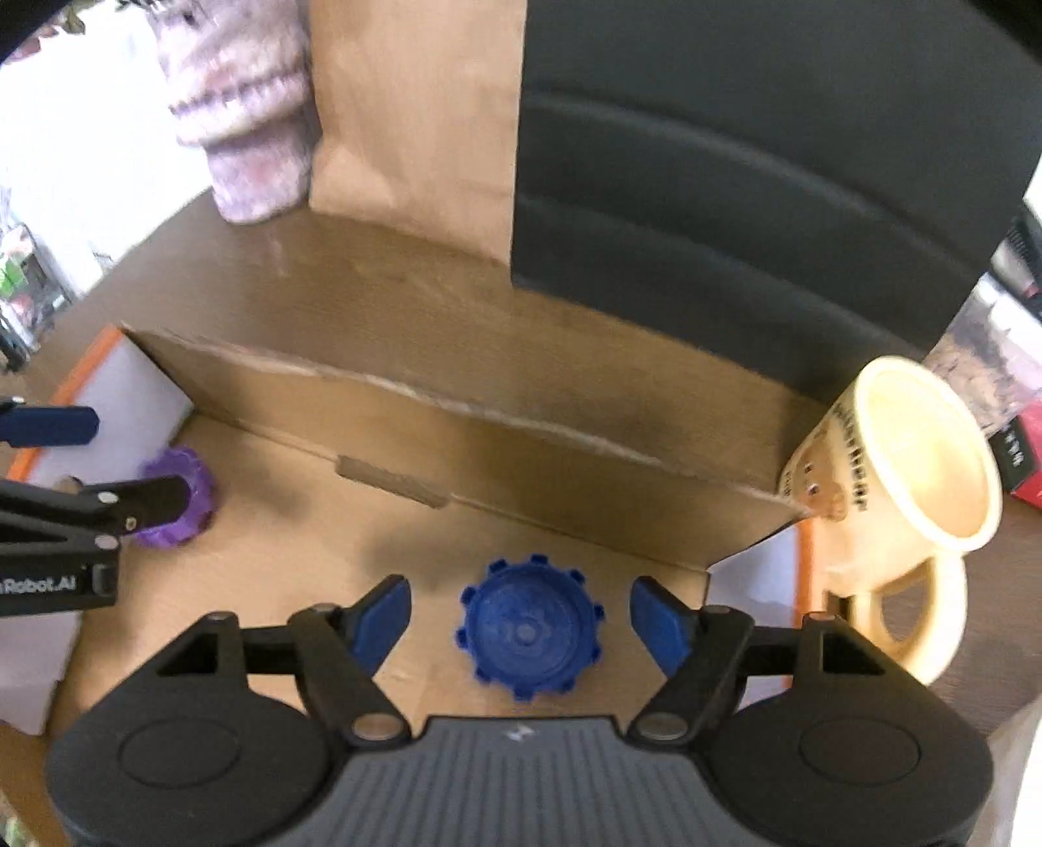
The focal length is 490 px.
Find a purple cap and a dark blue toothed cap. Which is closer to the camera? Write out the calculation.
Purple cap: at (202, 508), depth ~ 19.2 cm
Dark blue toothed cap: at (529, 641), depth ~ 16.9 cm
Comparison: 16.9 < 19.2
Closer to the camera: dark blue toothed cap
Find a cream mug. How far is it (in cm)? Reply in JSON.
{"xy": [912, 475], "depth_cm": 19.3}
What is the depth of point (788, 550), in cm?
14.9
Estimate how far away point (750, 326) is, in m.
0.245
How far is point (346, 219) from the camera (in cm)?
34.0
